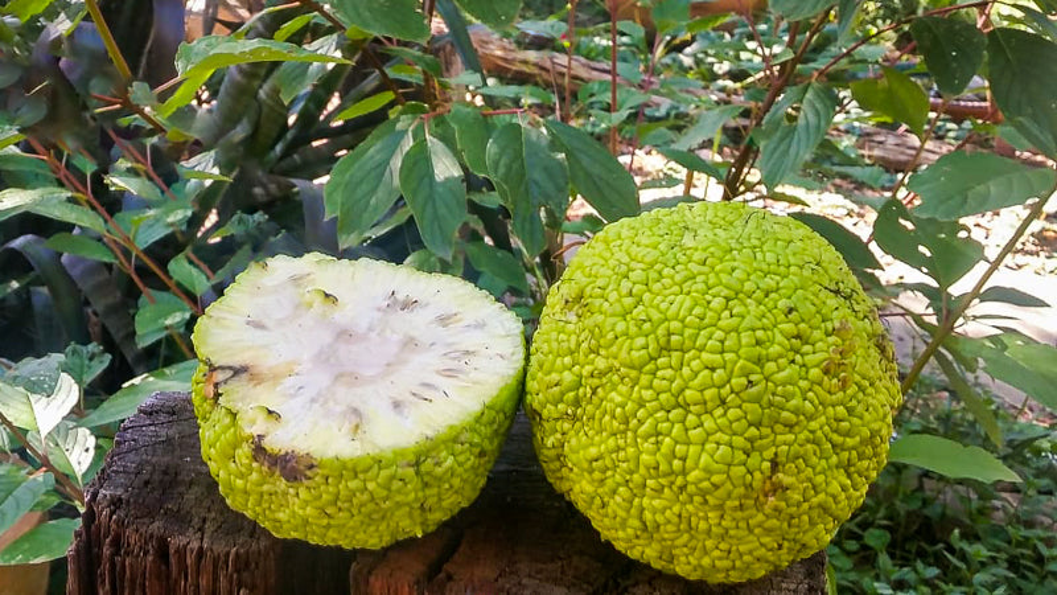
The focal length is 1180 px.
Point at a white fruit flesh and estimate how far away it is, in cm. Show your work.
Location: (356, 353)
Edge pixels: (200, 353), (522, 353)
Apparent size = 522 - 200 = 322 px
Real size: about 11.1 cm
Depth = focal length * real size / apparent size = 1180 * 11.1 / 322 = 40.7 cm
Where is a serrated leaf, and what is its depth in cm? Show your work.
Location: (950, 459)
Edge pixels: (892, 444), (1019, 476)
Apparent size = sqrt((1019 - 892)^2 + (476 - 444)^2) = 131 px
Real size: about 5.2 cm
Depth = focal length * real size / apparent size = 1180 * 5.2 / 131 = 46.8 cm
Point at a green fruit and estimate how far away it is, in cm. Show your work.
Location: (712, 390)
Edge pixels: (630, 218), (794, 559)
Apparent size = sqrt((794 - 630)^2 + (559 - 218)^2) = 378 px
Real size: about 12.0 cm
Depth = focal length * real size / apparent size = 1180 * 12.0 / 378 = 37.5 cm
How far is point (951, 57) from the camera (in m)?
0.485
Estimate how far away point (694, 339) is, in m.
0.366
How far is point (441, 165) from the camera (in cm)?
47.1
